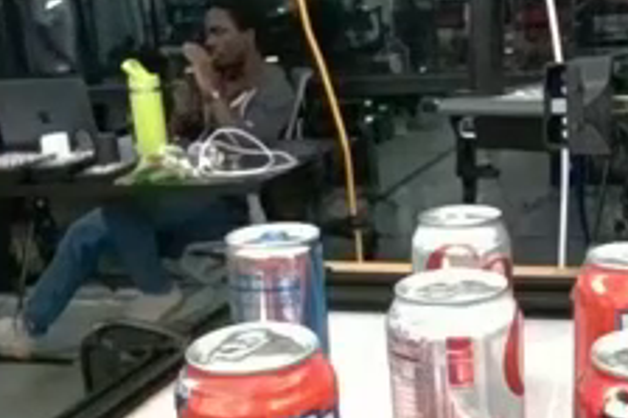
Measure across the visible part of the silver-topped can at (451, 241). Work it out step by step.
True size ≈ 6.0 cm
Edges: (413, 241), (508, 241)
Size in the image = 508 - 413 = 95 px
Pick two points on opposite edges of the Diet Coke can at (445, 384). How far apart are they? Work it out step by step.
True size ≈ 6.1 cm
Edges: (394, 389), (523, 379)
Size in the image = √((523 - 394)² + (389 - 379)²) = 129 px
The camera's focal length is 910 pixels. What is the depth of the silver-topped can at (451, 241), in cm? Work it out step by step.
Depth = focal length · true size / size in the image = 910 · 6.0 / 95 = 57.5 cm
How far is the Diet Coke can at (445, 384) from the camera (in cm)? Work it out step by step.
Depth = focal length · true size / size in the image = 910 · 6.1 / 129 = 43.0 cm
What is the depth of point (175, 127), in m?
2.47
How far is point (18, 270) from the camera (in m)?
3.69
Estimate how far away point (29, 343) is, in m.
3.22
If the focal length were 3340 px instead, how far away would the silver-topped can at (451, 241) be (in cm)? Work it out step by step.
Depth = focal length · true size / size in the image = 3340 · 6.0 / 95 = 210.9 cm
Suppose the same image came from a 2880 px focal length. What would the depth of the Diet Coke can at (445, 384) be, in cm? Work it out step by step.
Depth = focal length · true size / size in the image = 2880 · 6.1 / 129 = 136.2 cm
